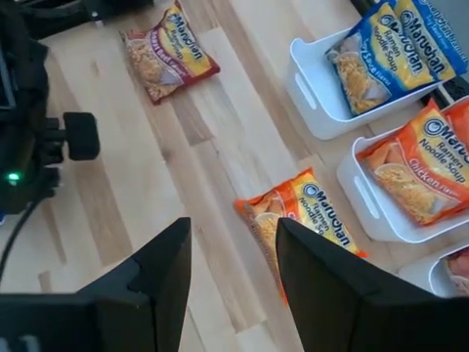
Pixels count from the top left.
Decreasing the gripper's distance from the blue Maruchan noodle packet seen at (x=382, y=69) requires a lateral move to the right.
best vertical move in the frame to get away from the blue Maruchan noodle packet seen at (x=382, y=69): down
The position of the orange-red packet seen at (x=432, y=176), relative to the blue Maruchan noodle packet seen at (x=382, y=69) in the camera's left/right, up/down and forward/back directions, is 0.043 meters to the right, 0.146 meters down and 0.035 meters back.
